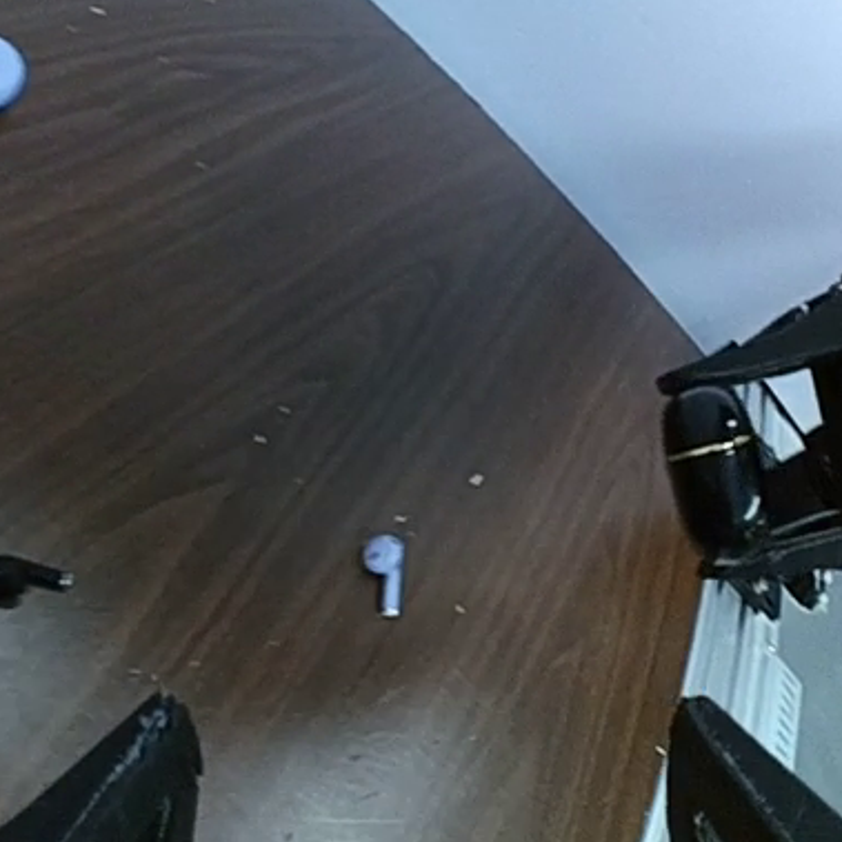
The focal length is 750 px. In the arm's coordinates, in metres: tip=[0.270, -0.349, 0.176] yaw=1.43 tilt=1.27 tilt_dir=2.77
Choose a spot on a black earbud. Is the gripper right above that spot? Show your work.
Black earbud: pixel (1, 580)
Where the gripper would land: (117, 820)
Gap right in the image ≈ -0.056 m
Gap up in the image ≈ 0.065 m
Image right, in the arm's axes = (cos(yaw), sin(yaw)) = (cos(1.43), sin(1.43)) = (0.140, 0.990)
Image up, in the arm's axes = (-sin(yaw), cos(yaw)) = (-0.990, 0.140)
Move = gap right × image right + gap up × image up = -0.056 × (0.140, 0.990) + 0.065 × (-0.990, 0.140) = (-0.072, -0.046) m
Goal = tip + move = (0.270, -0.349) + (-0.072, -0.046) = (0.198, -0.395) m
Distance to move = √((-0.072)² + (-0.046)²) = 0.085 m
Lined up (within 0.02 m)? 0.085 ≥ 0.02, so no
